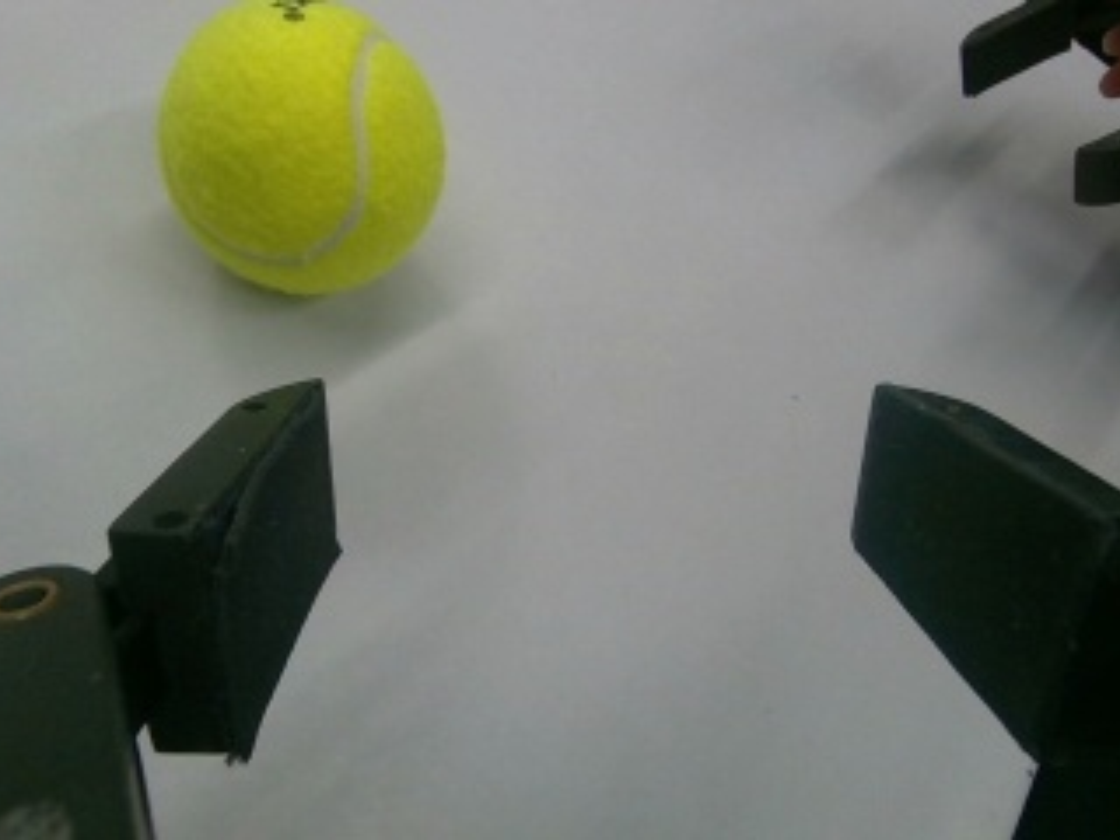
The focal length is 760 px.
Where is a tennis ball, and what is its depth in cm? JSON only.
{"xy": [299, 117], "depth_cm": 15.0}
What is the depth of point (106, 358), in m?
0.18
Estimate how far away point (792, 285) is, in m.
0.26
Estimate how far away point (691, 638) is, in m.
0.19
